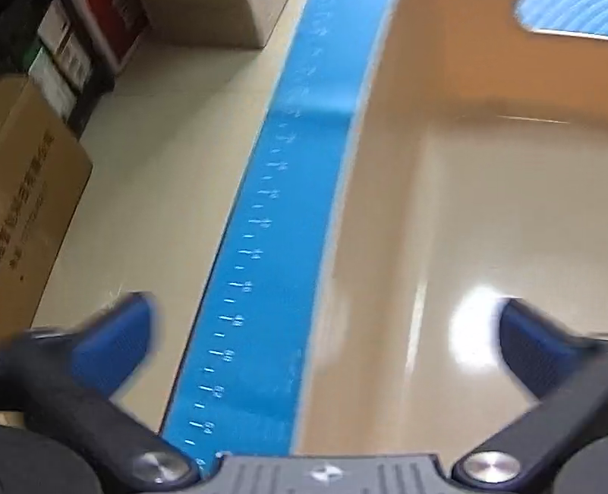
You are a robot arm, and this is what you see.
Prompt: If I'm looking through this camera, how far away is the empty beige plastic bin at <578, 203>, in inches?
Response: 11 in.

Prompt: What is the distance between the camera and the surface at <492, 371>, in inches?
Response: 10 in.

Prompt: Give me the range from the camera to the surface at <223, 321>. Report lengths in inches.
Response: 12 in.

